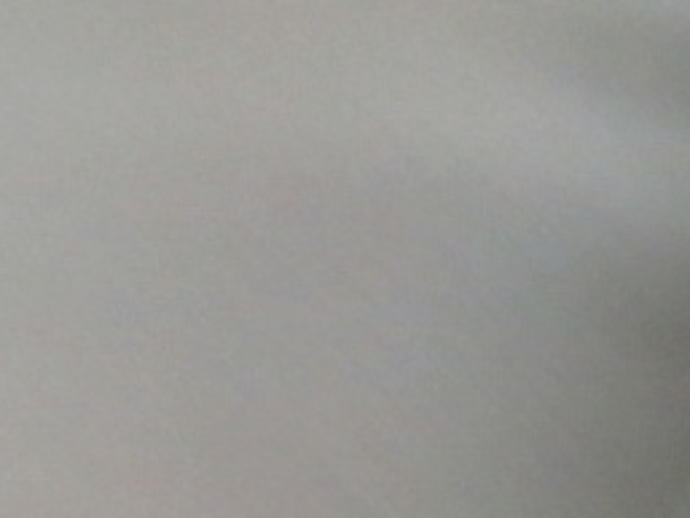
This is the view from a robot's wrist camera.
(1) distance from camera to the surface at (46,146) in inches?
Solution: 11.3
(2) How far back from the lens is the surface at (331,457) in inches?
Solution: 11.5
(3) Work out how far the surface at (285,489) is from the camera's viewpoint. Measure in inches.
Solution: 11.3
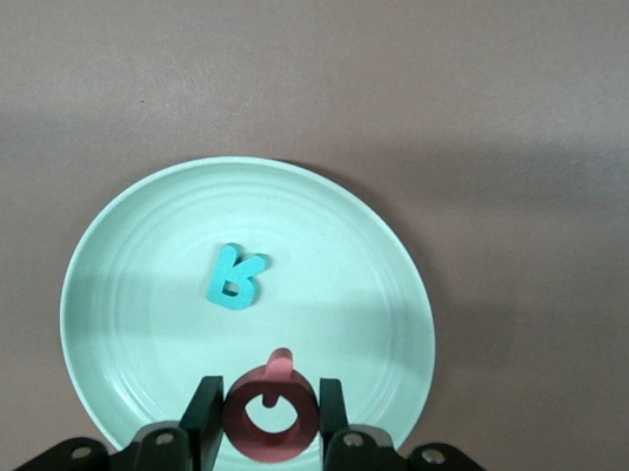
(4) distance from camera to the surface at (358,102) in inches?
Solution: 9.1
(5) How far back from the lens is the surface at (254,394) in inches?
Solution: 5.7
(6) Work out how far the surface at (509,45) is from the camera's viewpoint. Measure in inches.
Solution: 8.8
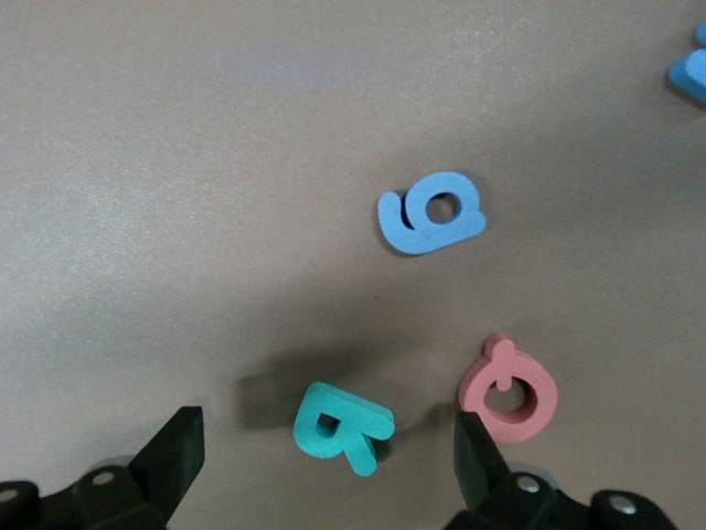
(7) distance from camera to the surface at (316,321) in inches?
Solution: 6.1
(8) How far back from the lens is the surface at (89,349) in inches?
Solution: 6.2
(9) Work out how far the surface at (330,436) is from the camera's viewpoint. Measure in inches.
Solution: 6.2
